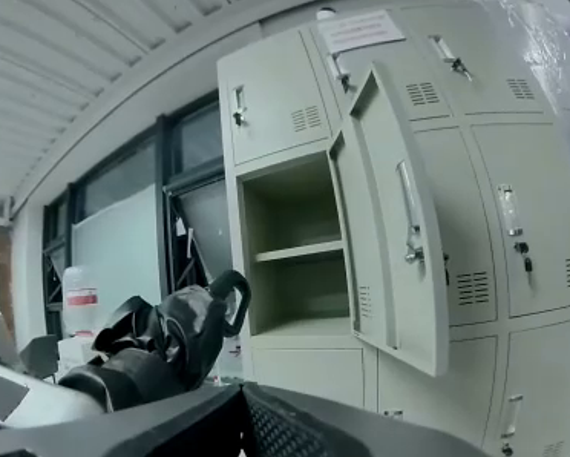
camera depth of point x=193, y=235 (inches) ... 57.7
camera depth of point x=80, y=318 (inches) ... 37.5
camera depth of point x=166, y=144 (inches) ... 65.1
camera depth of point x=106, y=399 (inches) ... 2.5
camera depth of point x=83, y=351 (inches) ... 32.6
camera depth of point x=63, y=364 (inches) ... 34.0
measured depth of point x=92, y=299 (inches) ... 40.8
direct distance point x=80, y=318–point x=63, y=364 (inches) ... 14.0
